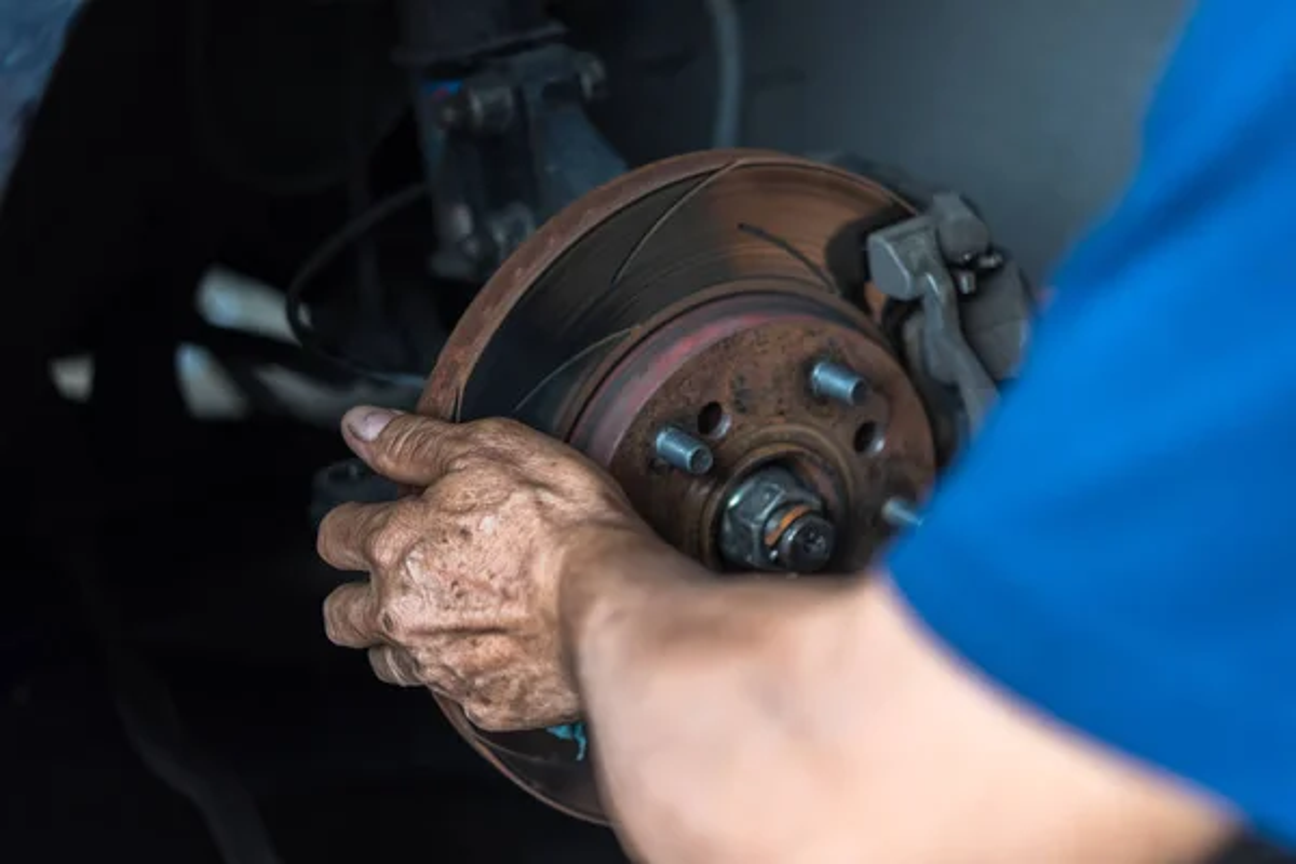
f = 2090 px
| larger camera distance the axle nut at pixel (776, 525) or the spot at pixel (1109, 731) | axle nut at pixel (776, 525) |
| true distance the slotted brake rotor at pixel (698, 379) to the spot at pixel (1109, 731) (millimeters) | 317 |
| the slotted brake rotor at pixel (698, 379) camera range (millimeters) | 787 |
